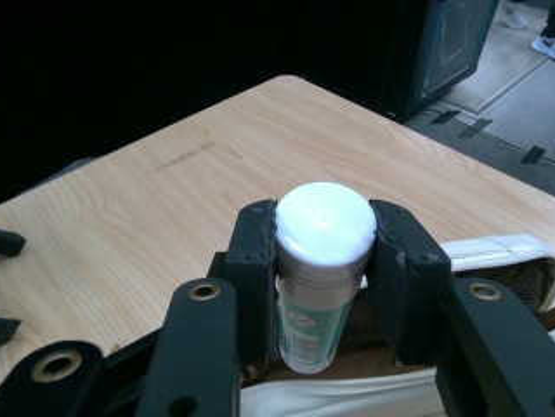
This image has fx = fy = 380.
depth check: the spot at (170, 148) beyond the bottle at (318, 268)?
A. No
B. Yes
B
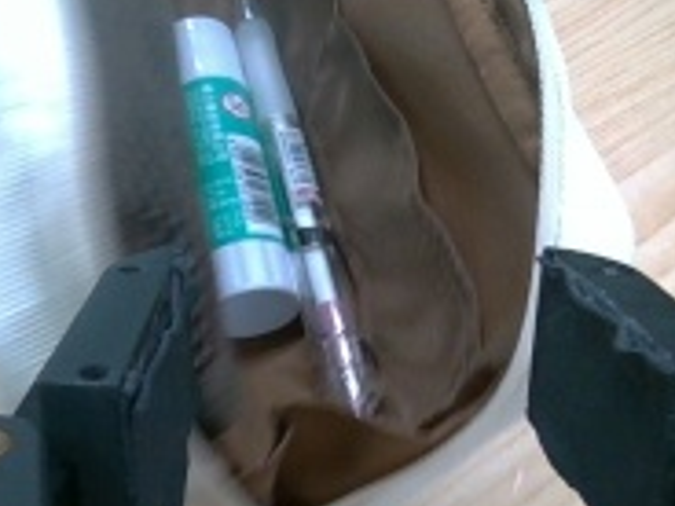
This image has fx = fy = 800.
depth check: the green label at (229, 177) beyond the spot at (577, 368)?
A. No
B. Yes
B
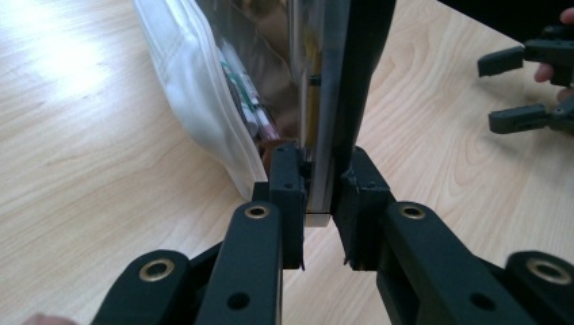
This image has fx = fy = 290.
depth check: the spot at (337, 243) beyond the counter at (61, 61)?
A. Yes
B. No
B
